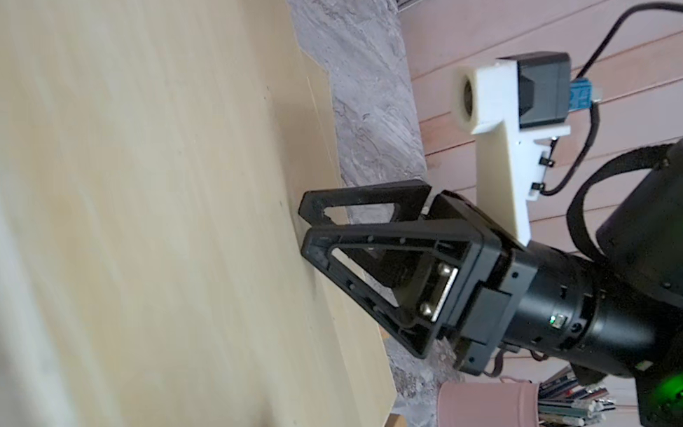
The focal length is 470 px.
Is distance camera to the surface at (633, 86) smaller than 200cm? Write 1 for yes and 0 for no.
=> 1
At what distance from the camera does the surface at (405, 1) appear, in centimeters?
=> 82.5cm.
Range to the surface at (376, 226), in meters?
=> 0.239m.
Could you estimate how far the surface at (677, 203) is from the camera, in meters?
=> 0.251m.
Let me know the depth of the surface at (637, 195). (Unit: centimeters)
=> 27.1cm.
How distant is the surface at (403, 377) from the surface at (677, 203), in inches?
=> 13.8in.
